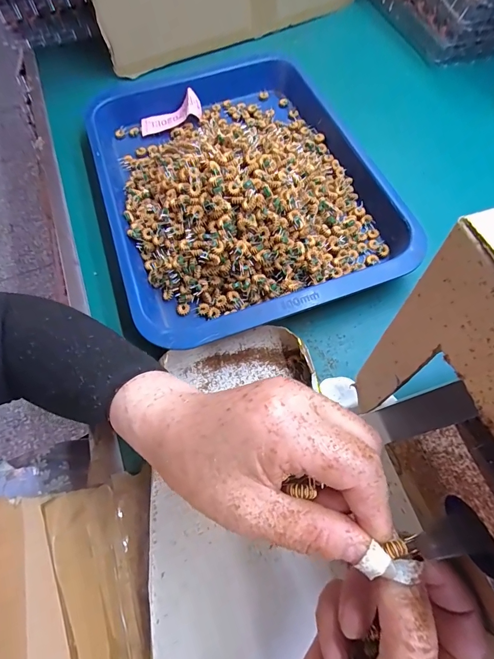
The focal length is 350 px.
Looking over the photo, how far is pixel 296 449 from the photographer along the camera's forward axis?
14.4cm

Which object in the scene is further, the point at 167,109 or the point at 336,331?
the point at 167,109

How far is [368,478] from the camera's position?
0.468ft

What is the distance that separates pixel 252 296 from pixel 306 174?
0.498 feet

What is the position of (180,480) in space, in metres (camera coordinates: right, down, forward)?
(-0.032, 0.072, 0.169)

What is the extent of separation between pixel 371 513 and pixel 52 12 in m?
0.76

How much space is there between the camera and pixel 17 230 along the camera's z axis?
134.7 cm

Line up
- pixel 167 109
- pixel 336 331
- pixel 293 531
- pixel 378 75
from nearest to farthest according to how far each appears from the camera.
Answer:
pixel 293 531, pixel 336 331, pixel 167 109, pixel 378 75

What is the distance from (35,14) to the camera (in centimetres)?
53.0

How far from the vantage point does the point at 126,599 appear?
0.25 meters

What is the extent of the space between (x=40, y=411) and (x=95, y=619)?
0.24 metres

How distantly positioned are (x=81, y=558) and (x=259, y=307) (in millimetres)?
225

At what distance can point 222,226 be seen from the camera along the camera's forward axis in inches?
12.75

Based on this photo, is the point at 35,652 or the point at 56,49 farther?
the point at 56,49

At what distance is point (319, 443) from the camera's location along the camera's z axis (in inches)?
5.68

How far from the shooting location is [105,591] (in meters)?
0.24

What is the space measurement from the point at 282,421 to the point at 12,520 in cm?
15.9

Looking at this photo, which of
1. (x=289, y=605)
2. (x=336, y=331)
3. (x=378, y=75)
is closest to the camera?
(x=289, y=605)

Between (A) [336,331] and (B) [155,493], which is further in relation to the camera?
(A) [336,331]

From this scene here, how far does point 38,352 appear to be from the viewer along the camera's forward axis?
25.6 centimetres

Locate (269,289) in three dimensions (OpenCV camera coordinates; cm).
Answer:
(2.2, -3.9, 34.2)

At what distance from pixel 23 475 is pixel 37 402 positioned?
0.06m

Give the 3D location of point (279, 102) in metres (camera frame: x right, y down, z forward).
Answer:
(0.045, -0.315, 0.489)
